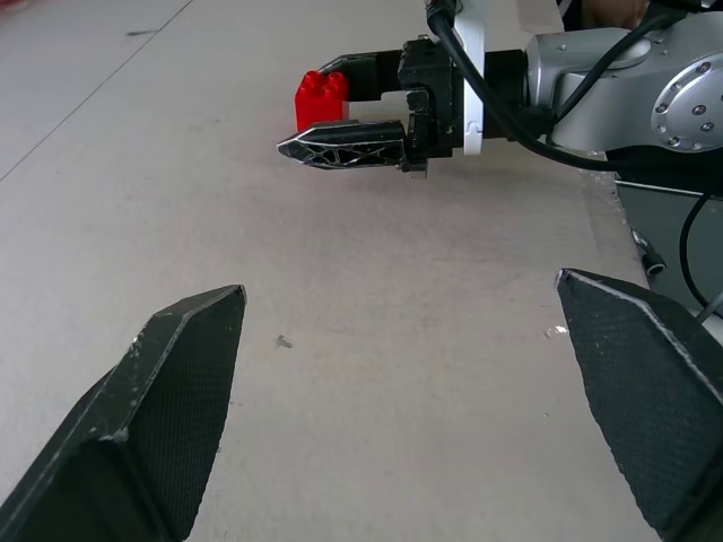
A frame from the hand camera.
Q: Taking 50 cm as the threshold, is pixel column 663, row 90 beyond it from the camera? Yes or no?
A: no
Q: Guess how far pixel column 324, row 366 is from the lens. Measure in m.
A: Maybe 0.201 m.
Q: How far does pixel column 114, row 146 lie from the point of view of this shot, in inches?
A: Roughly 12.2 in from the viewpoint.
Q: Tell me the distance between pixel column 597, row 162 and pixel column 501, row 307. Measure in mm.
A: Roughly 99 mm in a straight line.
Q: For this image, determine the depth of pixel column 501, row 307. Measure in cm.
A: Its depth is about 22.3 cm.
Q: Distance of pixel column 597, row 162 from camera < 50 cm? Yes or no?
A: yes
